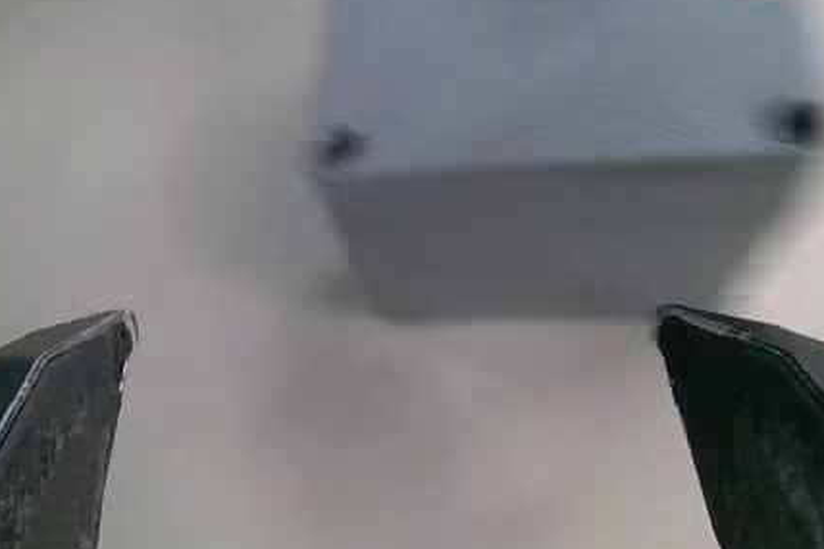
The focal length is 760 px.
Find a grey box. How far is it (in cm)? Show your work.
Location: (568, 122)
Opposite edges: (324, 75), (817, 75)
Size in the image = 817 − 324 = 493 px
True size ≈ 6.9 cm
Distance from the camera = focal length × true size ÷ size in the image = 760 × 6.9 ÷ 493 = 10.6 cm
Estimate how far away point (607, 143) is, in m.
0.101
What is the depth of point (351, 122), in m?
0.114
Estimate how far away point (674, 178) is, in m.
0.103
